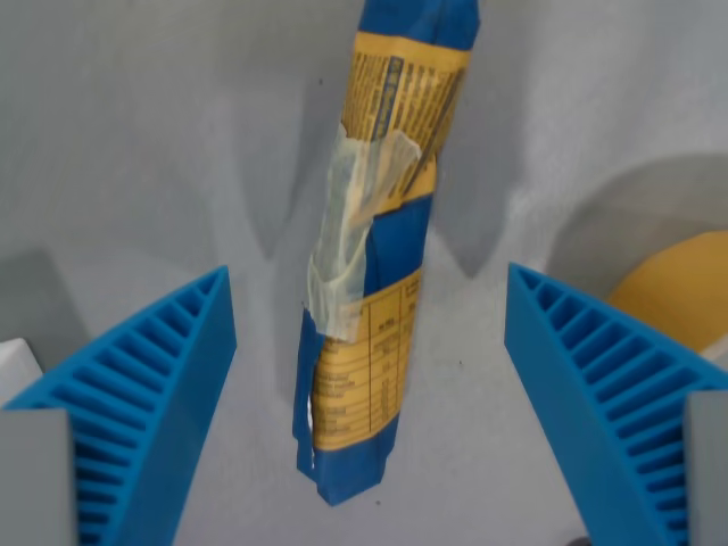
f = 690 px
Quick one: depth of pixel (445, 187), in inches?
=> 8.3 inches
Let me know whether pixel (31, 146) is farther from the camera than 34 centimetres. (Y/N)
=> N
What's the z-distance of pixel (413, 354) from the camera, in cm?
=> 23.5 centimetres
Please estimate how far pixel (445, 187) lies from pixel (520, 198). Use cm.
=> 2.4 centimetres
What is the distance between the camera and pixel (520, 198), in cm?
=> 21.4 centimetres
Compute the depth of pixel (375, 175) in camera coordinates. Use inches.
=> 6.9 inches
